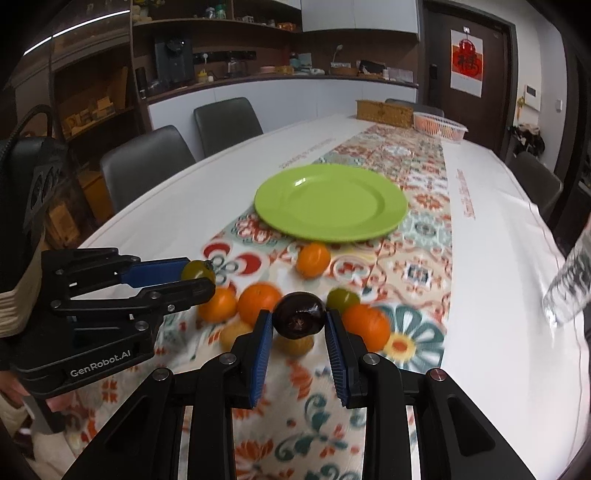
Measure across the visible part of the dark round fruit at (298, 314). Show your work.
True size ≈ 2.4 cm
Edge pixels: (291, 293), (305, 336)
Size in the image = √((305 - 291)² + (336 - 293)²) = 45 px
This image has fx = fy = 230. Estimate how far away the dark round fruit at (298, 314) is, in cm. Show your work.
Depth = focal length × true size / size in the image = 230 × 2.4 / 45 = 12.3 cm
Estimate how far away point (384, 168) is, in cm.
43.7
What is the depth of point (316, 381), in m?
0.152
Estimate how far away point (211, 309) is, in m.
0.178
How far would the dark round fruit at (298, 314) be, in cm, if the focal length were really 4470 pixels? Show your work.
Depth = focal length × true size / size in the image = 4470 × 2.4 / 45 = 238.4 cm
